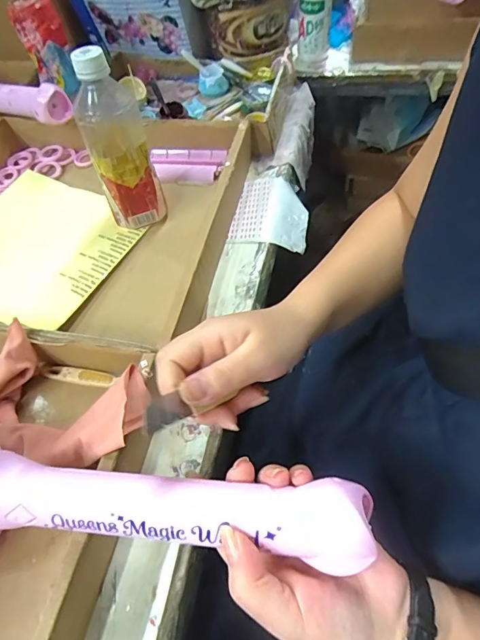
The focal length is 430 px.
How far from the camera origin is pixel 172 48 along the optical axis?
0.668m

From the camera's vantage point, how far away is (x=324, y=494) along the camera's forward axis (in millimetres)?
238

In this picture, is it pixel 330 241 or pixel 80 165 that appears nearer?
pixel 80 165

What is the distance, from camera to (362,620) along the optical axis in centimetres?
22.1

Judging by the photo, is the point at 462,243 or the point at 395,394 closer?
the point at 462,243

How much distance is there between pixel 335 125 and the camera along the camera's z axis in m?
0.920

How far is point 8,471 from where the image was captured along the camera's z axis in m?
0.284

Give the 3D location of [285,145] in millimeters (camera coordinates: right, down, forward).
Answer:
(62, -241, 588)

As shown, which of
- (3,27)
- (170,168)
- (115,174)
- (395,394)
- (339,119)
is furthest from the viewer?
(339,119)

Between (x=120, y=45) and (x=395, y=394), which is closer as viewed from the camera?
(x=395, y=394)

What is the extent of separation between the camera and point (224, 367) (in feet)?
0.850

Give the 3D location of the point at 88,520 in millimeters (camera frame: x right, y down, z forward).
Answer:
(-93, 123, 261)

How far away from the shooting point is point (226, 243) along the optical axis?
0.501 m

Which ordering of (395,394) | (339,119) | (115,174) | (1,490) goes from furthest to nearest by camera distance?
1. (339,119)
2. (115,174)
3. (395,394)
4. (1,490)

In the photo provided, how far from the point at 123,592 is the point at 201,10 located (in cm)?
72.9

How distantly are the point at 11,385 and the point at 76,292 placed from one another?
4.72 inches

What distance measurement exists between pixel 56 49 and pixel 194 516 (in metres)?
0.644

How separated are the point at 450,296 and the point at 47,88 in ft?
1.791

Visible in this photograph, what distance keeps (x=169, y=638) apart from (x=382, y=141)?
95.7 cm

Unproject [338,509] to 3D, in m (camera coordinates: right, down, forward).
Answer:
(0.054, 0.104, 0.232)

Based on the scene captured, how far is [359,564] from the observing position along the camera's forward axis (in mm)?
223

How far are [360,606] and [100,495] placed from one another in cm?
16.1

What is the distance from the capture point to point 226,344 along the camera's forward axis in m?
0.270
